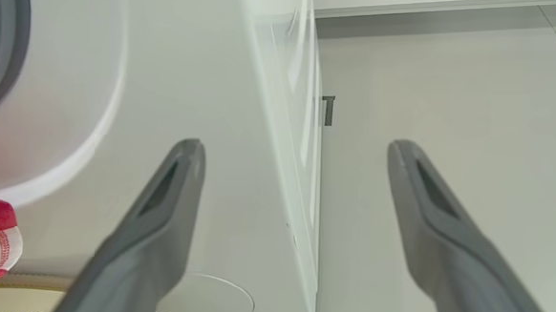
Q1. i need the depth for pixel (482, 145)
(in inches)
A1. I'd say 26.1 inches.

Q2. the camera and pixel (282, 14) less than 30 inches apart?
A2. Yes

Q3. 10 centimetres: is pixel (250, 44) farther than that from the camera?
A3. Yes

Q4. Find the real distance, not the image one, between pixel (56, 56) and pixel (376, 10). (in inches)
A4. The distance is about 27.3 inches.

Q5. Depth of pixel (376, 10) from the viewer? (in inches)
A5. Maybe 34.2 inches.

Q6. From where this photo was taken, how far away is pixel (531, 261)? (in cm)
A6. It's 51.4 centimetres away.

